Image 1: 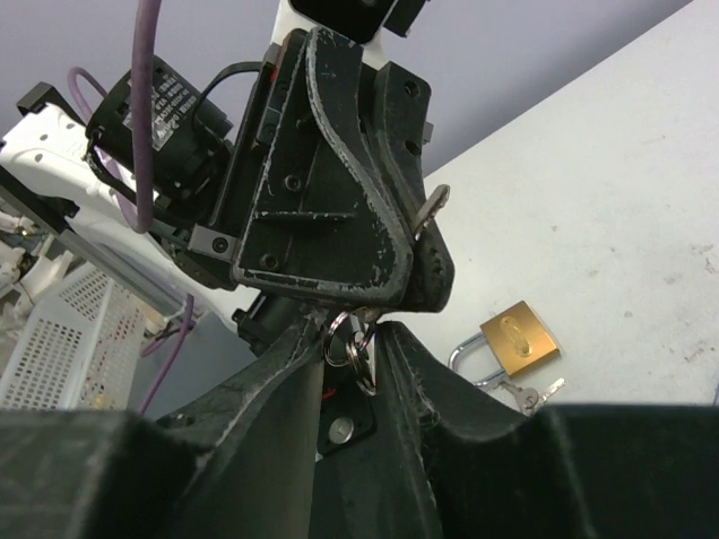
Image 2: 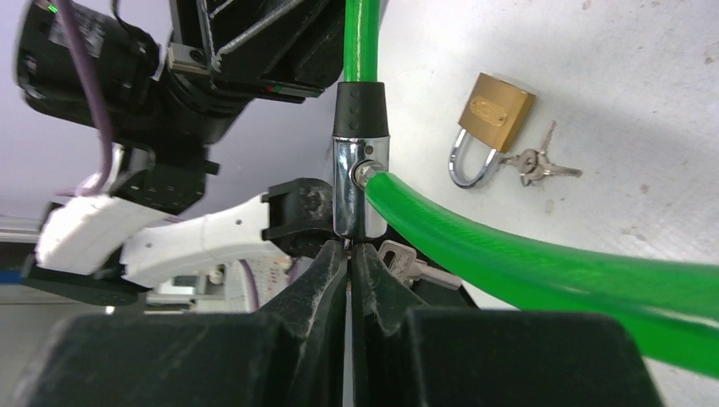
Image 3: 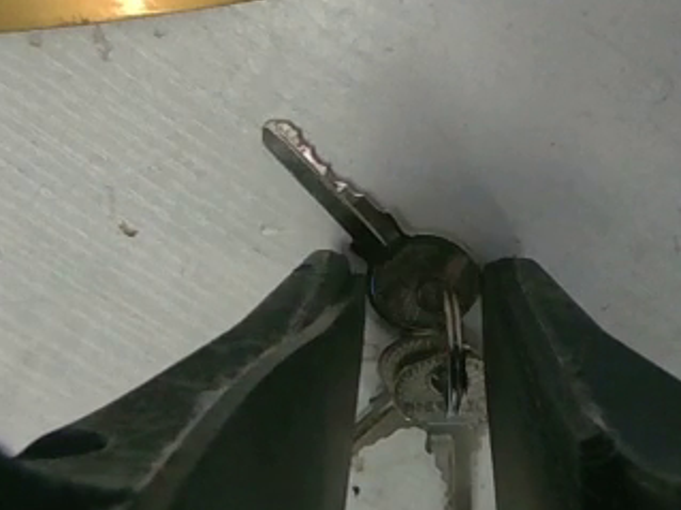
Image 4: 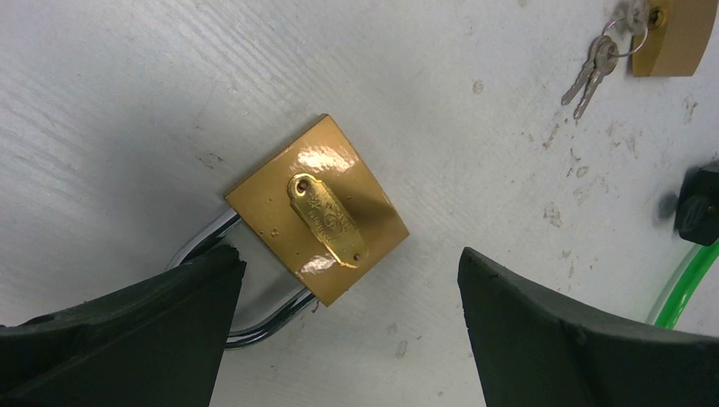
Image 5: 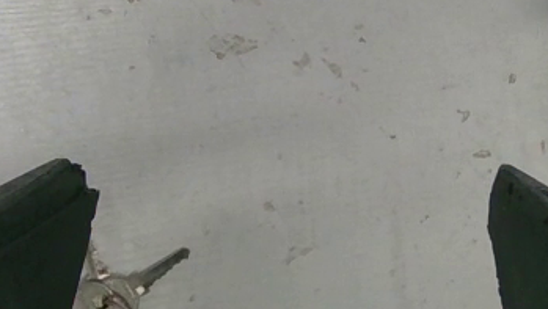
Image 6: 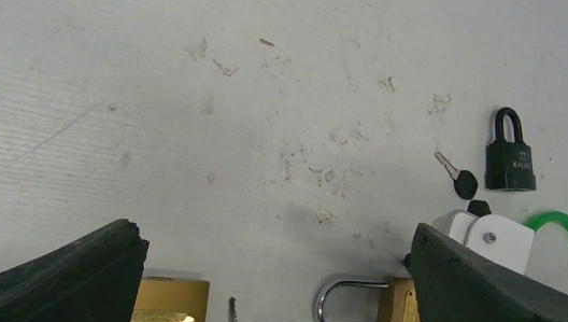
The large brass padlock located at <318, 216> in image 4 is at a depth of 14.8cm.
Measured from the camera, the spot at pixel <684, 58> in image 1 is 58.8cm away.
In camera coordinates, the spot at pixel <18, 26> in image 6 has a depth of 26.0cm.
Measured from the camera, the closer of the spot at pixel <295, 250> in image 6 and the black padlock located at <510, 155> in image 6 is the spot at pixel <295, 250> in image 6.
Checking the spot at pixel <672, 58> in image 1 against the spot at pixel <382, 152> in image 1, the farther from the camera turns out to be the spot at pixel <672, 58> in image 1.
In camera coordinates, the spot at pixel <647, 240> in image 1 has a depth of 46.3cm.
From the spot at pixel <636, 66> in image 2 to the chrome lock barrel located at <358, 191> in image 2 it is 20.3cm.
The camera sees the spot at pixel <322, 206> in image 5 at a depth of 32.2cm.
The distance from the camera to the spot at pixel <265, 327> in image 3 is 10.9cm.
